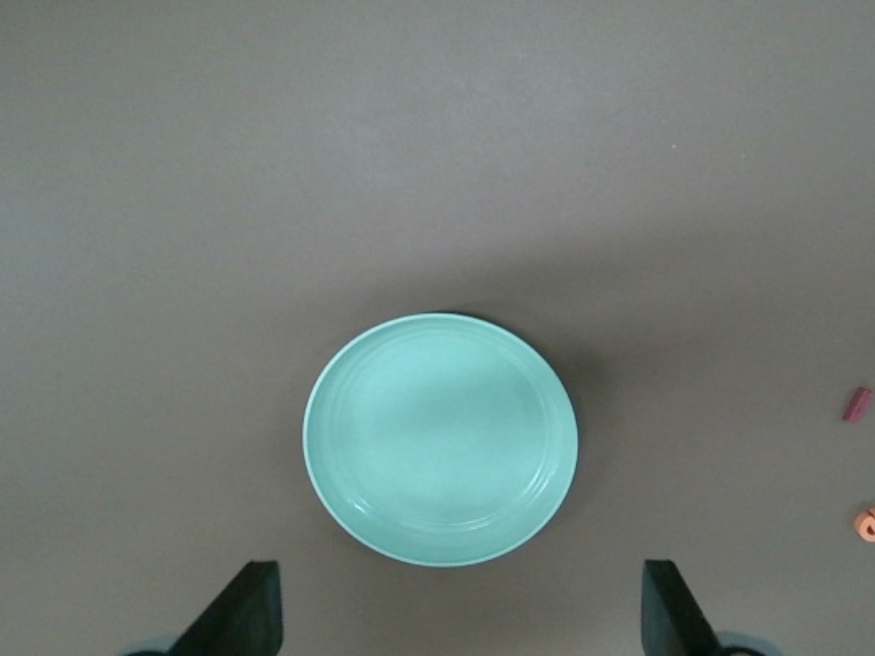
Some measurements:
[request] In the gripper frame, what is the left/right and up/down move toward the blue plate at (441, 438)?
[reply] 3.6 centimeters left, then 3.8 centimeters down
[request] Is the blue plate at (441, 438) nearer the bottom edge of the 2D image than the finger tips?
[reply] no
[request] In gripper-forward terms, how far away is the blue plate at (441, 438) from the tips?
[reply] 30.2 centimeters
